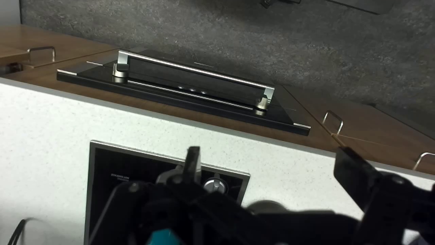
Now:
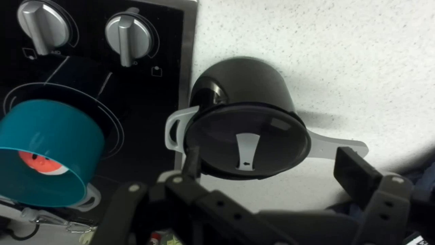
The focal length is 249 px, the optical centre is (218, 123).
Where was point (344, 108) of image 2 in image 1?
hidden
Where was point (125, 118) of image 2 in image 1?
hidden
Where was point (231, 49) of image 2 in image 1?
[263, 196]
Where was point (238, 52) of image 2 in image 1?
[266, 198]
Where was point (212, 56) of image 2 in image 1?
[253, 199]
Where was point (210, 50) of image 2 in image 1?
[252, 196]
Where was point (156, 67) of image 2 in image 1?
hidden
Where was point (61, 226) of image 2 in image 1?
out of view
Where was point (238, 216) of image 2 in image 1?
on the gripper
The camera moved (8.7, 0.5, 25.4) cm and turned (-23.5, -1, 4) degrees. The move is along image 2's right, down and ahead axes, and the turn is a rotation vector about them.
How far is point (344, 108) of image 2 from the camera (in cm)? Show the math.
In image 1: hidden, so can't triangulate
Depth ≈ 30.8 cm
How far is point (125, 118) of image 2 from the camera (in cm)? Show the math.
In image 1: hidden, so can't triangulate
Depth ≈ 31.8 cm
